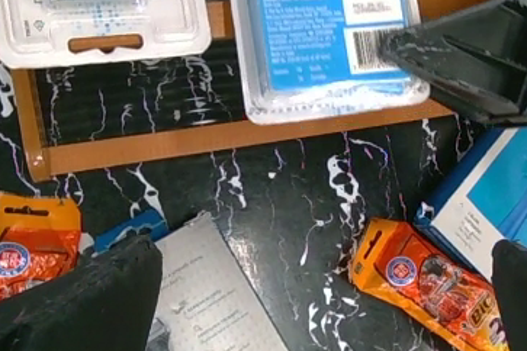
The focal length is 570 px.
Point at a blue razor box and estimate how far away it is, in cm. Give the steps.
Position in the image: (324, 12)
Edge pixels: (253, 25), (406, 22)
Apparent span = √((406 - 253)² + (25 - 22)²) = 153 px
Physical span ≈ 8.1 cm
Distance = focal length · physical span / apparent span = 570 · 8.1 / 153 = 30.2 cm
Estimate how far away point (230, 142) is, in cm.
44.3
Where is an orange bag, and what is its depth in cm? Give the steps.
Position in the image: (398, 267)
Edge pixels: (428, 326), (466, 271)
Apparent span = √((466 - 428)² + (326 - 271)²) = 67 px
Physical span ≈ 5.7 cm
Distance = focal length · physical span / apparent span = 570 · 5.7 / 67 = 48.5 cm
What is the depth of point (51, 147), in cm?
39.8
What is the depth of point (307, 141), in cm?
48.9
